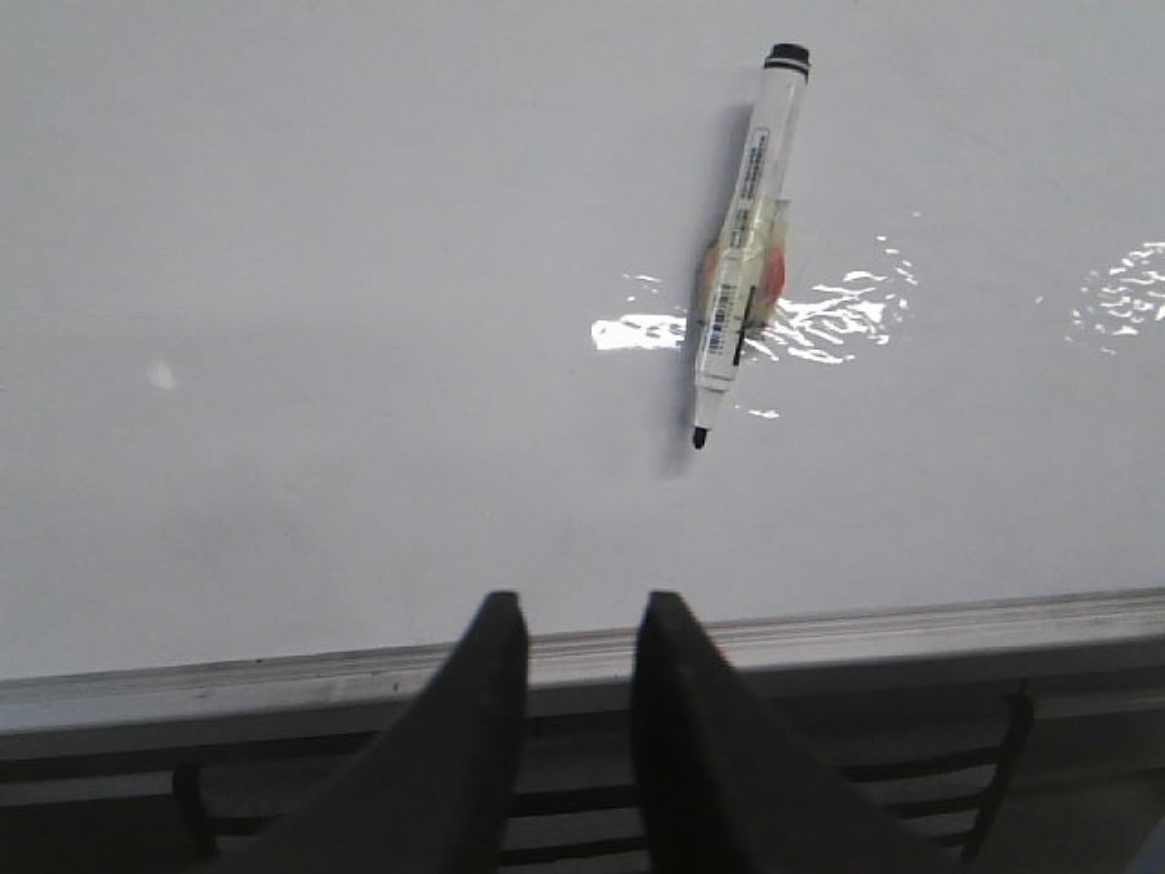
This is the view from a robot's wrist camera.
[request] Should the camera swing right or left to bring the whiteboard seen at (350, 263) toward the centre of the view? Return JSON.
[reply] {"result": "left"}
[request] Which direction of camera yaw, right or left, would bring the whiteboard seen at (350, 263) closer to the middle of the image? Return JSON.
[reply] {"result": "left"}
